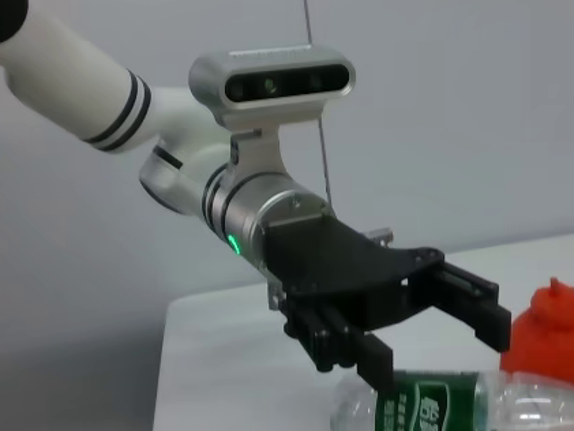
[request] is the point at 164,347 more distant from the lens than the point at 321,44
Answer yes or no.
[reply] No
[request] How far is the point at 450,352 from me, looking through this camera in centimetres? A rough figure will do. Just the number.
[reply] 64
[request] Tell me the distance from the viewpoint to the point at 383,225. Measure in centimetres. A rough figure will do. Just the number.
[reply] 91
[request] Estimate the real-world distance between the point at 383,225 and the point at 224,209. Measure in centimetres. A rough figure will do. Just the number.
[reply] 41
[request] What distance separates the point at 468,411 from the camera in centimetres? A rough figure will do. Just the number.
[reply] 43
